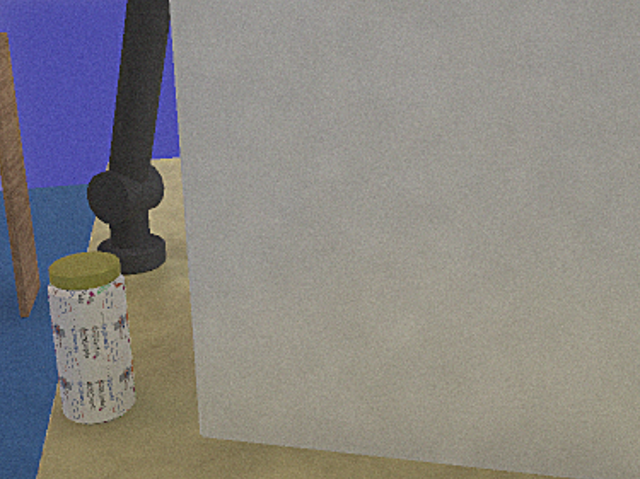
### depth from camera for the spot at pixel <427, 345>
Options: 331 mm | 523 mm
523 mm

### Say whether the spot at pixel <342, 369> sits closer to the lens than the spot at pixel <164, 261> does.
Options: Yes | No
Yes

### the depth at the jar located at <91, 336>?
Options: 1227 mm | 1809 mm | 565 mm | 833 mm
565 mm

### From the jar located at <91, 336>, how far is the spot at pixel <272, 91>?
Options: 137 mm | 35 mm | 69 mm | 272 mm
272 mm

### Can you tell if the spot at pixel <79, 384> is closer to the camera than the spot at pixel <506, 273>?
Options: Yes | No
No

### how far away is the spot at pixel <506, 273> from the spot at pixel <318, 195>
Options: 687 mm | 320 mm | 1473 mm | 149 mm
149 mm

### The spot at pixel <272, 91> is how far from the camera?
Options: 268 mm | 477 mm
477 mm

